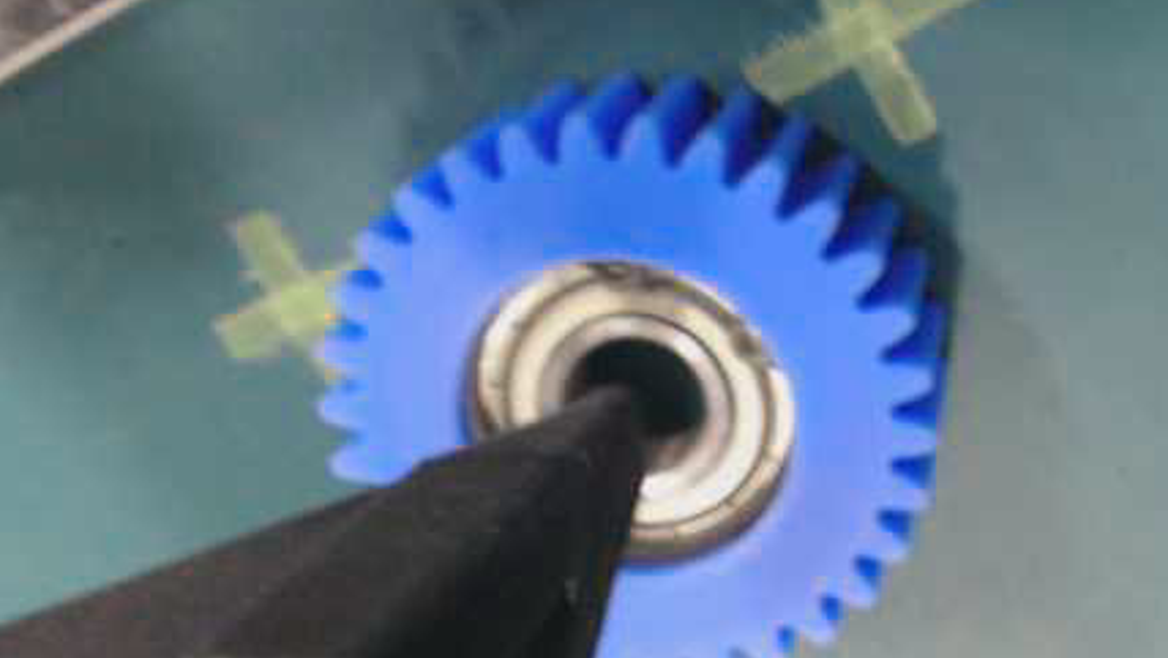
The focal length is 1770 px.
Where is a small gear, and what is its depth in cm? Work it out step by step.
Pixel: (798, 249)
Edges: (422, 170), (896, 561)
Span in pixels = √((896 − 422)² + (561 − 170)²) = 614 px
Actual span ≈ 6.1 cm
Distance from the camera = focal length × actual span / span in pixels = 1770 × 6.1 / 614 = 17.6 cm
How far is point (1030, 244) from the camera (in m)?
0.185
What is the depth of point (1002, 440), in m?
0.194
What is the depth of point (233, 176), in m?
0.191
